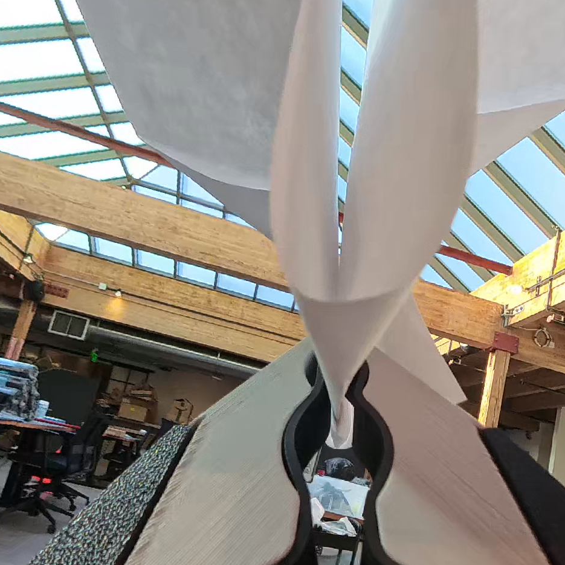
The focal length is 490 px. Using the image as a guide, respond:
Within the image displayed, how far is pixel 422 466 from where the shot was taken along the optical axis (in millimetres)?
79

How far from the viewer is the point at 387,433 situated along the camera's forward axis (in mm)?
89

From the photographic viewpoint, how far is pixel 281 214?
0.290ft

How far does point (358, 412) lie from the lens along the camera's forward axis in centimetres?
10.1

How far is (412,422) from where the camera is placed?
9.2 cm

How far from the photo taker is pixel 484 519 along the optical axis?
67 millimetres
